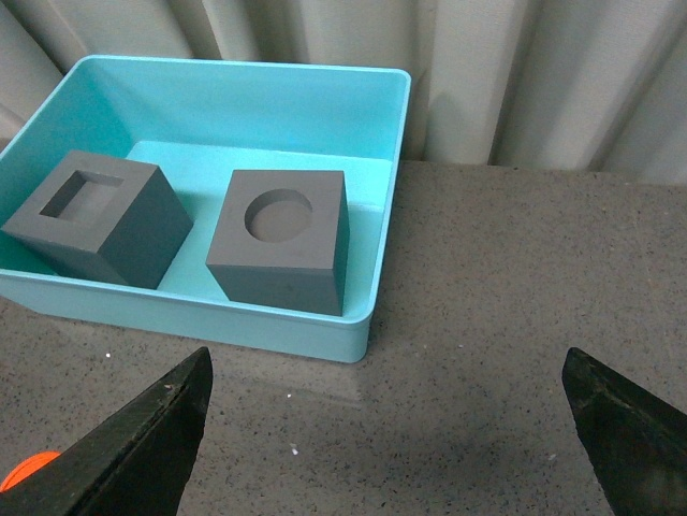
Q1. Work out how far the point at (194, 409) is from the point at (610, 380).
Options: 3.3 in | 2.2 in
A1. 3.3 in

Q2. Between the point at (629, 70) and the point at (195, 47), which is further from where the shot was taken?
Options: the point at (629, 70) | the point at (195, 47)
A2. the point at (195, 47)

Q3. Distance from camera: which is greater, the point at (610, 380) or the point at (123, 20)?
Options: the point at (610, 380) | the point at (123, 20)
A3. the point at (123, 20)

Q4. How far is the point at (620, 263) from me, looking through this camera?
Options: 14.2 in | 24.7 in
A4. 14.2 in

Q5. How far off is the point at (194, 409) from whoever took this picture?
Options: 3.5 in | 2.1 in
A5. 3.5 in

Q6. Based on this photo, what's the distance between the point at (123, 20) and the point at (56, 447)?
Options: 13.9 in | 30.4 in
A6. 13.9 in

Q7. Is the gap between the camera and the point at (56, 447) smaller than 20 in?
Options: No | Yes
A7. Yes

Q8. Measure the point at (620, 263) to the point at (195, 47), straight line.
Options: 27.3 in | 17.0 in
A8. 17.0 in

